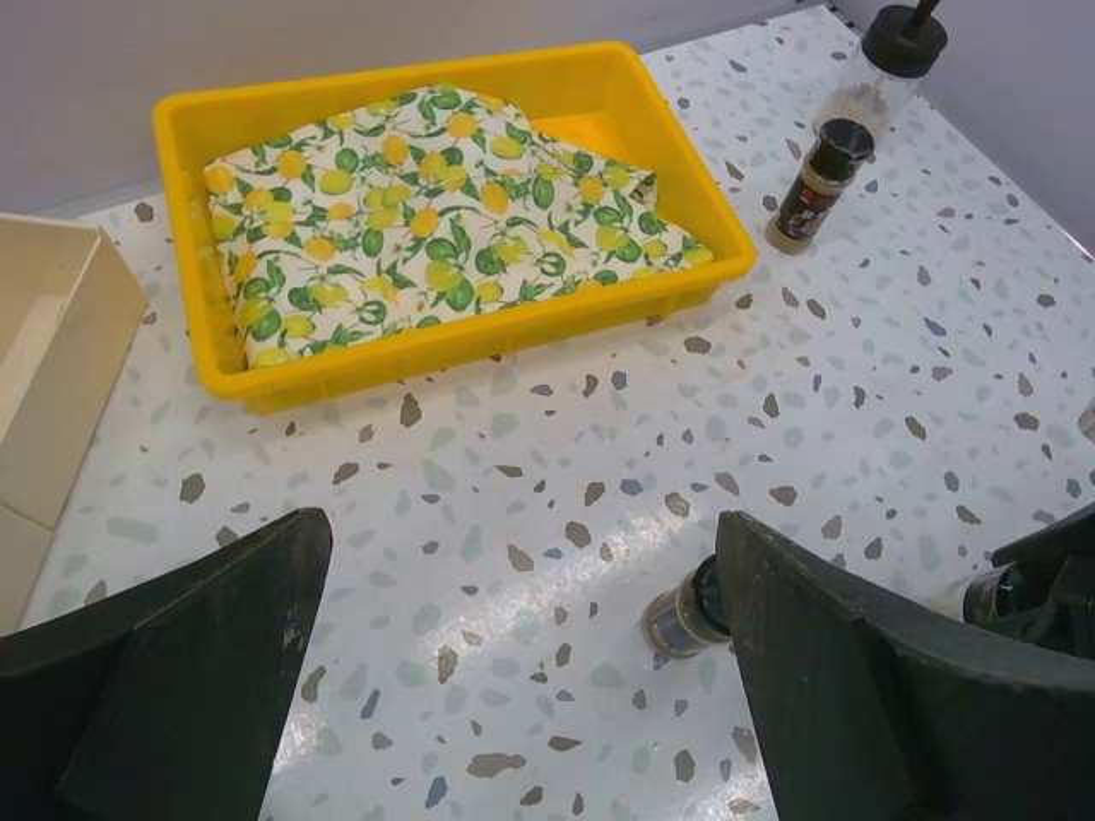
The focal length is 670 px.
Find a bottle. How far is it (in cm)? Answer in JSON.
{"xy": [846, 144], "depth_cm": 46.8}
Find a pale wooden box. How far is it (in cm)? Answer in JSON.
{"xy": [52, 341], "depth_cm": 35.7}
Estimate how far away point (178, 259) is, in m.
0.406
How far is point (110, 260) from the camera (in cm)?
40.4
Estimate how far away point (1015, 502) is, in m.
0.481
